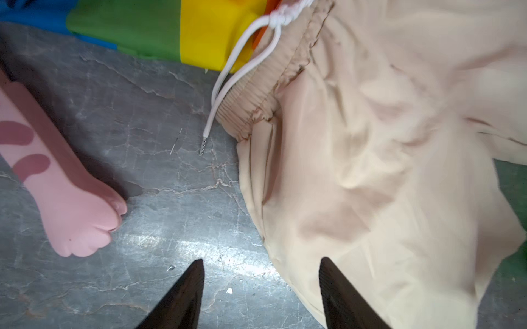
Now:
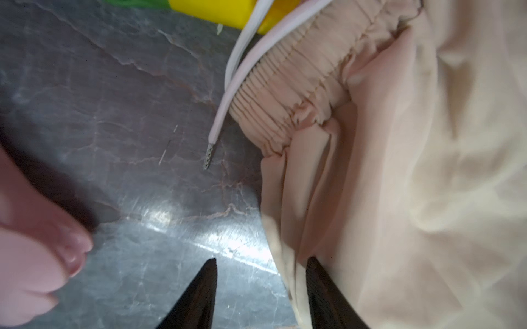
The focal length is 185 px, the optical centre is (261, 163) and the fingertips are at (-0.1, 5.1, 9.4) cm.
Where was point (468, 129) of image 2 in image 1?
[348, 119]
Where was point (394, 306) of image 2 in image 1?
[325, 228]
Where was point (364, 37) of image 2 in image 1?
[283, 75]
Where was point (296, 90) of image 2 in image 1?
[252, 102]
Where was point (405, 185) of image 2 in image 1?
[325, 156]
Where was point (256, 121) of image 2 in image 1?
[232, 121]
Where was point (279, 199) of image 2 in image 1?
[249, 167]
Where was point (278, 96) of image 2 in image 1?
[243, 106]
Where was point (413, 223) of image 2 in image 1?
[338, 183]
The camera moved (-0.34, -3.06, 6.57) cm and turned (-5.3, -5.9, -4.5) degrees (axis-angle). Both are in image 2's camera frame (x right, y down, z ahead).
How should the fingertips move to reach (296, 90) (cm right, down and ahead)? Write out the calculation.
In image 1: (252, 102)
Lens distortion: small, but non-square pixels can throw off triangulation
Depth by eye: about 9.3 cm
Right of the camera: about 1.8 cm
Down from the camera: about -3.4 cm
Offset = (right, down, depth) - fingertips = (1.8, -3.4, 9.3) - (-0.1, 5.1, 9.4) = (1.9, -8.5, -0.1) cm
Would the fingertips close on that exact spot? no
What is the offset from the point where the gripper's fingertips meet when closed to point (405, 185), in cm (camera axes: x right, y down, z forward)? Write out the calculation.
In image 1: (325, 156)
Lens distortion: small
Corrected for the turn = (325, 156) rotated by (5.3, 5.9, 4.5) degrees = (349, 144)
Parallax in x = 349 - 405 = -56 px
Pixels from centre = 349 - 261 = 88 px
Depth = (focal length * move right - pixels from centre * move ahead) / parallax = (185 * (-0.34) - 88 * 6.57) / (-56) = (-62.9 - 578.16) / (-56) = -641.06 / (-56) = 11.4 cm
Right of the camera = (x - centre x) * depth / focal length = (405 - 261) * 11.4 / 185 = 8.9 cm
Down from the camera = (y - centre y) * depth / focal length = (185 - 163) * 11.4 / 185 = 1.4 cm
Offset = (right, down, depth) - fingertips = (8.9, 1.4, 11.4) - (-0.1, 5.1, 9.4) = (9.0, -3.7, 2.0) cm
Would the fingertips close on that exact spot? no
